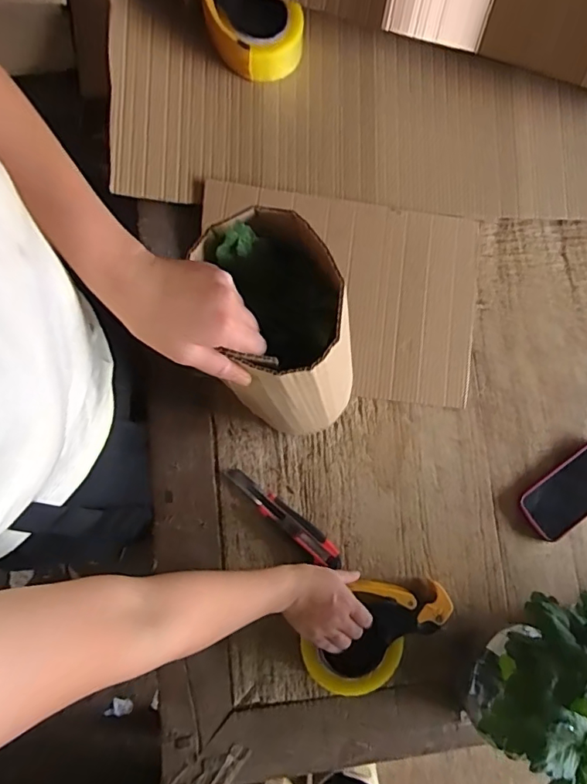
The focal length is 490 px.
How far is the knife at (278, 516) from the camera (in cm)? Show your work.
Opposite edges: (232, 468), (340, 568)
Real span parallel to the image plane ≈ 19.6 cm
Span in the image = √((340 - 232)² + (568 - 468)²) = 147 px
Distance = focal length × real span / span in the image = 490 × 19.6 / 147 = 65.3 cm
